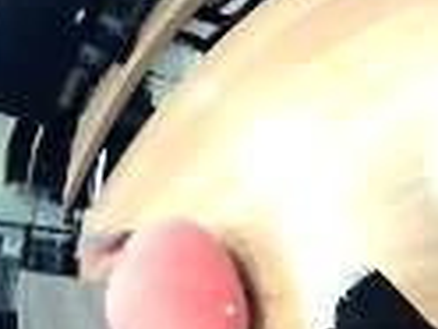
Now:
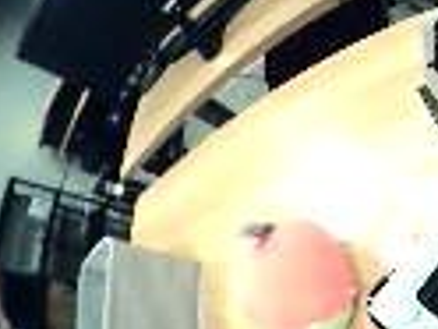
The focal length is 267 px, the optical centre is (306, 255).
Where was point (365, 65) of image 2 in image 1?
[264, 23]
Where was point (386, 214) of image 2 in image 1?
[286, 191]
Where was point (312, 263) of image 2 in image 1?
[164, 275]
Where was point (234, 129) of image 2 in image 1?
[148, 130]
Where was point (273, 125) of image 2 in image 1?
[178, 116]
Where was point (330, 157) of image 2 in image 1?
[225, 135]
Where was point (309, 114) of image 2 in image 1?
[208, 94]
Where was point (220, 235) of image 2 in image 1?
hidden
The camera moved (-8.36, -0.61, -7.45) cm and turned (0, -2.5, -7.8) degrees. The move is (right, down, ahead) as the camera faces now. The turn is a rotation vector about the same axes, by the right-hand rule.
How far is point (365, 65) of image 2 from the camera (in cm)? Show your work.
Same point in image 1: (264, 23)
Lens distortion: too large to triangulate
Depth by eye ≈ 32.1 cm
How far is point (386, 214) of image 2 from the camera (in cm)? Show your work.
Same point in image 1: (286, 191)
Lens distortion: small
Without the rotation = (286, 191) rotated by (0, 2.5, 7.8) degrees = (306, 190)
Shift in x = 306 - 386 = -80 px
Pixels from centre = 306 - 306 = 0 px
Depth = (focal length * move right - pixels from centre * move ahead) / shift = (267 * (-8.36) - 0 * (-7.45)) / (-80) = (-2232.12 - 0) / (-80) = -2232.12 / (-80) = 27.9 cm
